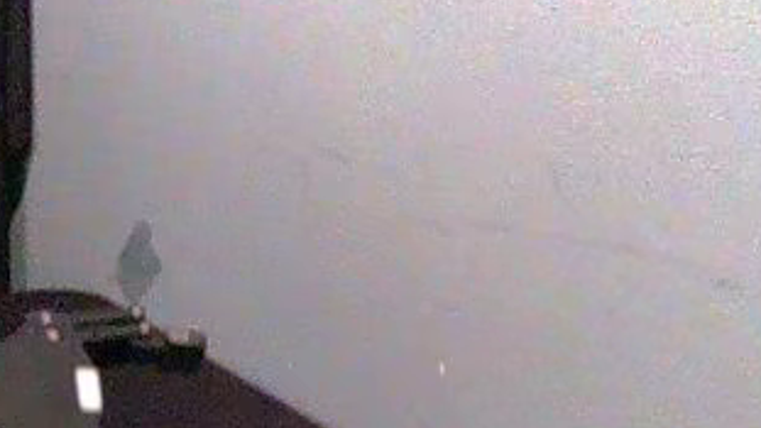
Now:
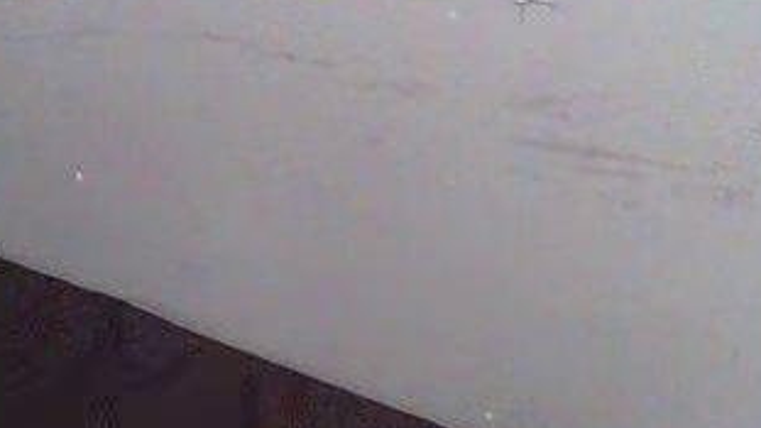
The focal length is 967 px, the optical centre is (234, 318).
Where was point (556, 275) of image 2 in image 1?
out of view
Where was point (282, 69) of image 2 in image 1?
[722, 298]
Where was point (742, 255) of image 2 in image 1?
out of view
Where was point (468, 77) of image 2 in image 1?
out of view
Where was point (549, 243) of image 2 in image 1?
out of view
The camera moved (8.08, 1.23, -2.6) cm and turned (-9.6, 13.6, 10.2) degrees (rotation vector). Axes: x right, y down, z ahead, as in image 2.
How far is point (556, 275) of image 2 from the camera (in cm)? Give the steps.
Same point in image 1: out of view, so can't triangulate
Estimated depth ≈ 45.8 cm
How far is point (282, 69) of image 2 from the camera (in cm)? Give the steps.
Same point in image 1: (722, 298)
Lens distortion: small
Corrected for the turn = (722, 298) rotated by (9.6, -13.6, -10.2) degrees = (445, 80)
Disparity in x = 445 - 282 = 163 px
Pixels from centre = 445 - 234 = 211 px
Depth = (focal length * move right - pixels from centre * move ahead) / disparity = (967 * 8.08 - 211 * (-2.6)) / 163 = (7813.36 - (-548.6)) / 163 = 8361.96 / 163 = 51.3 cm
